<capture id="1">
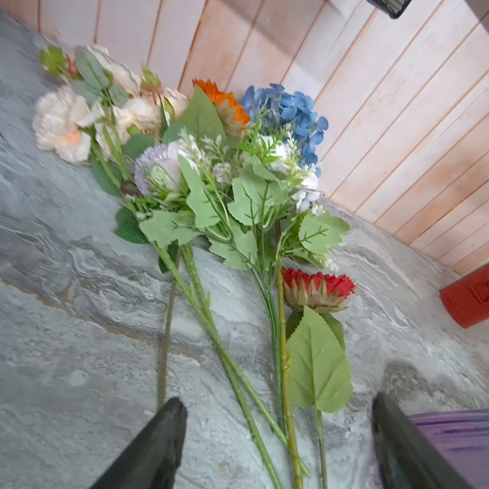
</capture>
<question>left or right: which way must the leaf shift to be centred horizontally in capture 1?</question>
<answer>left</answer>
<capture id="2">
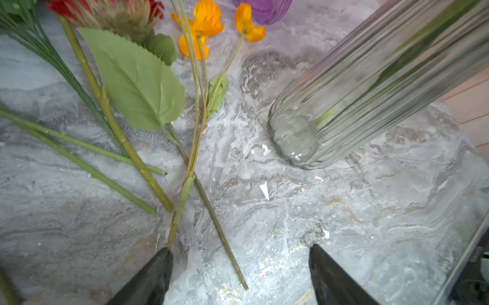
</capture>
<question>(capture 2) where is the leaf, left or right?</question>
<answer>left</answer>
